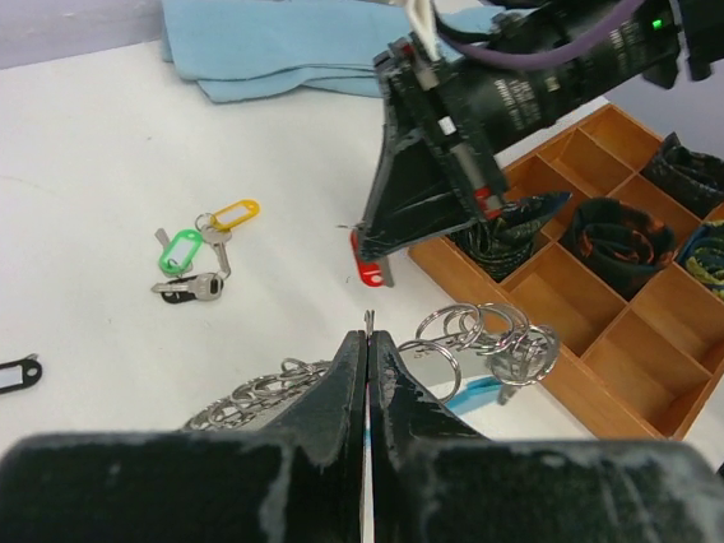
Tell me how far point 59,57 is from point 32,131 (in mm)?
131

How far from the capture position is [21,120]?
48.4cm

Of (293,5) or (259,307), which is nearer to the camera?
(259,307)

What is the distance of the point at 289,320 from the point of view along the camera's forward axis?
0.407m

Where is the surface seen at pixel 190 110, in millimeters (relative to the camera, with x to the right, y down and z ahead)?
(-181, -171, 531)

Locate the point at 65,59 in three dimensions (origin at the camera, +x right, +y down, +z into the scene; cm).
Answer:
(-32.1, -23.0, 54.5)

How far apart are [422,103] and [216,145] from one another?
0.315 meters

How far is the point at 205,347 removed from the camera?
382 millimetres

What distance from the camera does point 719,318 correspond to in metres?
0.438

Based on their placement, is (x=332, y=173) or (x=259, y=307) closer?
(x=259, y=307)

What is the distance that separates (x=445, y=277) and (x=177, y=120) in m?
0.320

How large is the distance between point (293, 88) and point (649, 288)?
43.9cm

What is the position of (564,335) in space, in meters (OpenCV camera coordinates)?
(0.180, 0.057, 0.437)

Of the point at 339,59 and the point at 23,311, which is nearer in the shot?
the point at 23,311

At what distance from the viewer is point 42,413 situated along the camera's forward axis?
0.334 meters

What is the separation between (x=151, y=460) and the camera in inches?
1.29

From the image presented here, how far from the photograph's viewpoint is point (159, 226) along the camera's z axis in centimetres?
43.9

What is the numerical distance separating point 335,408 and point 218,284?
0.340m

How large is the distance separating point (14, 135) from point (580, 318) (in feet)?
1.815

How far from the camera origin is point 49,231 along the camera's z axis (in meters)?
0.417

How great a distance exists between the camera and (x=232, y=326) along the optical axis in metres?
0.395

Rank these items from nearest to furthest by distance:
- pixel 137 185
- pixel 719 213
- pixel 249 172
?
1. pixel 137 185
2. pixel 249 172
3. pixel 719 213

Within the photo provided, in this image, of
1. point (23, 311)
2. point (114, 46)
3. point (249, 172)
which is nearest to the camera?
point (23, 311)
